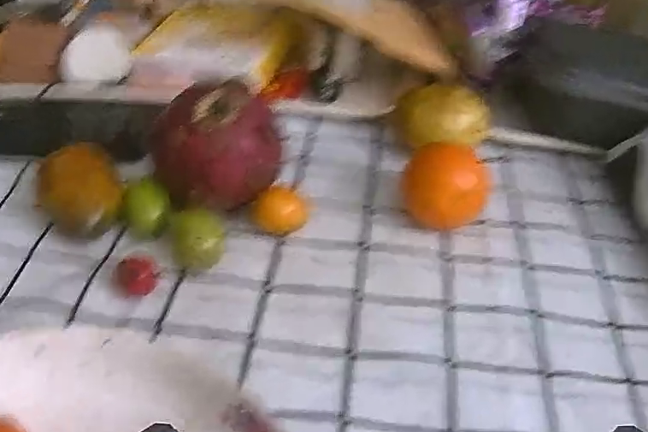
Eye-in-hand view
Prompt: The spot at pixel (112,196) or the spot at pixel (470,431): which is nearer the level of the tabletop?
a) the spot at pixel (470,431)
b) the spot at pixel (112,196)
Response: a

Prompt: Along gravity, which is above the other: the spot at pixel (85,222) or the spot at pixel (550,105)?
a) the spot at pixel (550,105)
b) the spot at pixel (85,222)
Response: a

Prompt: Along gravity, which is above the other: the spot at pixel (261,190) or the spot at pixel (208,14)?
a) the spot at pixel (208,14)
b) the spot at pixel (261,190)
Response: a

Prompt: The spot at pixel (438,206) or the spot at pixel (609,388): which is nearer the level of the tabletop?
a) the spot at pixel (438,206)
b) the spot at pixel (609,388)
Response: b

